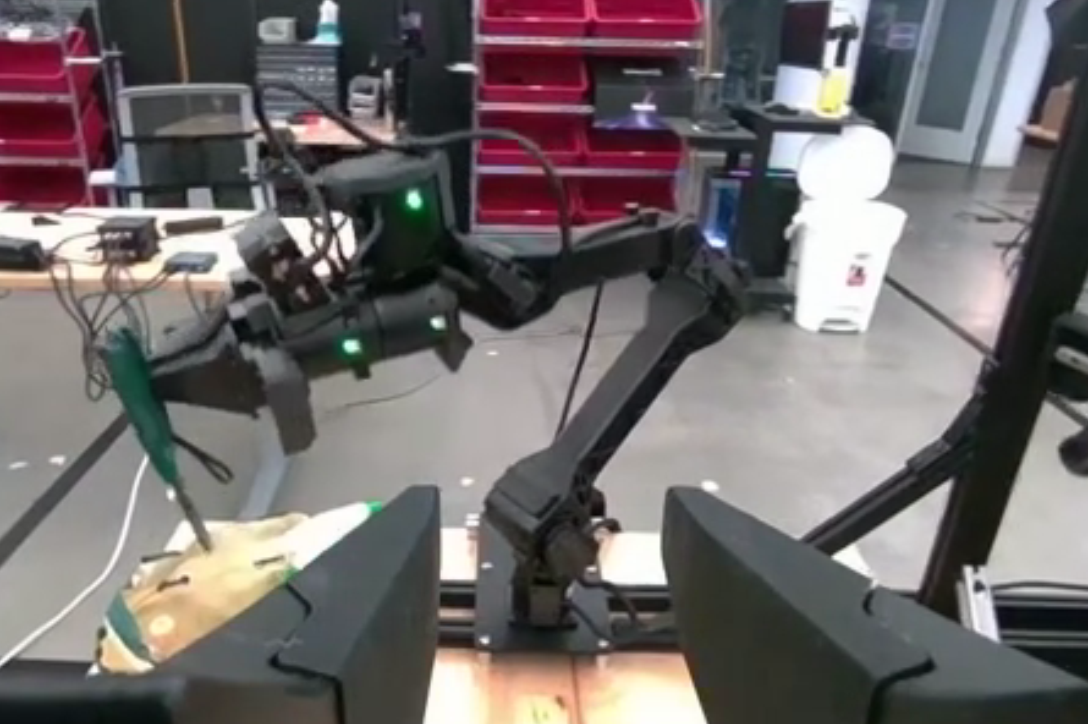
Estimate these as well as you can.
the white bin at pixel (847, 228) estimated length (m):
0.60
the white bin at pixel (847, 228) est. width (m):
0.39
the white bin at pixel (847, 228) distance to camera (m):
3.51
